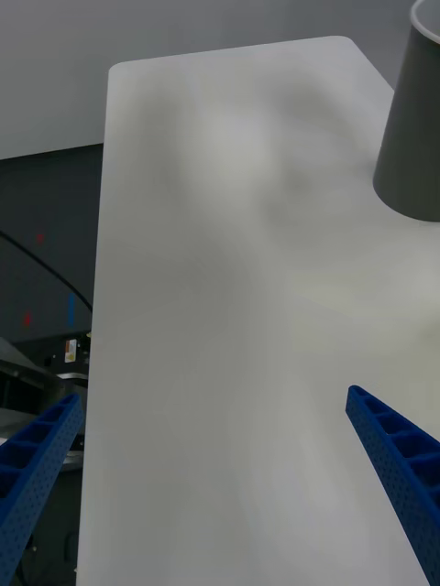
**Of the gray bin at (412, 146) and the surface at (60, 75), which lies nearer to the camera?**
Should be the gray bin at (412, 146).

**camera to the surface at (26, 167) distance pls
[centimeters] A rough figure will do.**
183 centimeters or so.

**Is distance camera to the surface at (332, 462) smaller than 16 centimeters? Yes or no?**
no

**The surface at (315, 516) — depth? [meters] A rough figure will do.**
Around 0.32 meters.

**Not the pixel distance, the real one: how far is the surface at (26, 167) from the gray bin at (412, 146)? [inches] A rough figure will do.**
I'd say 75 inches.

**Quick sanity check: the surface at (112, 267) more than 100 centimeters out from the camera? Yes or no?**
no

